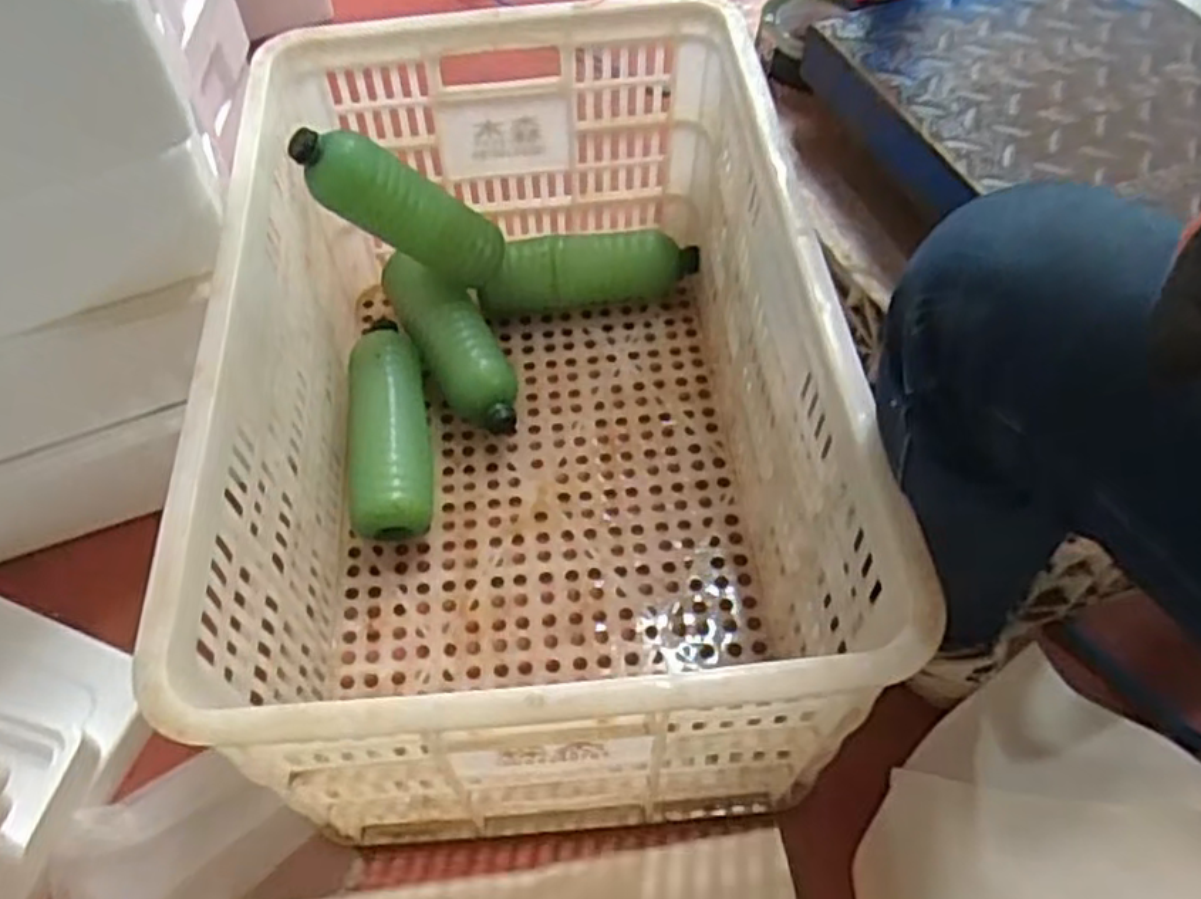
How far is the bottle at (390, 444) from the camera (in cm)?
88.0
